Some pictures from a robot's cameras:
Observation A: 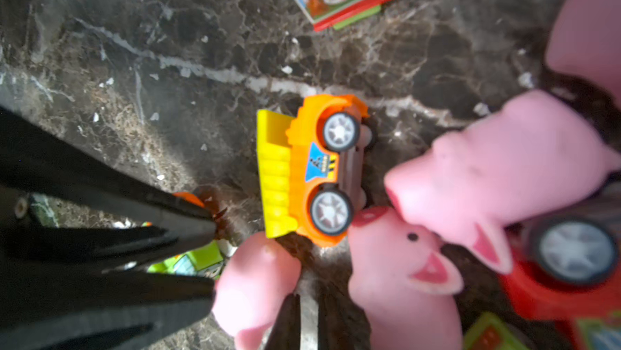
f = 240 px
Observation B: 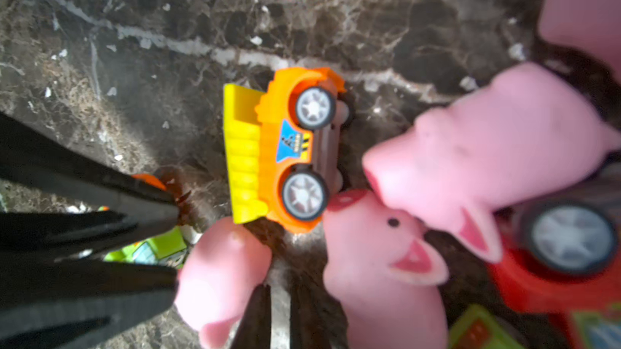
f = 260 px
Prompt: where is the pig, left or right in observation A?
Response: right

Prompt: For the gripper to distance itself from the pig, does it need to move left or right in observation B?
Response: left

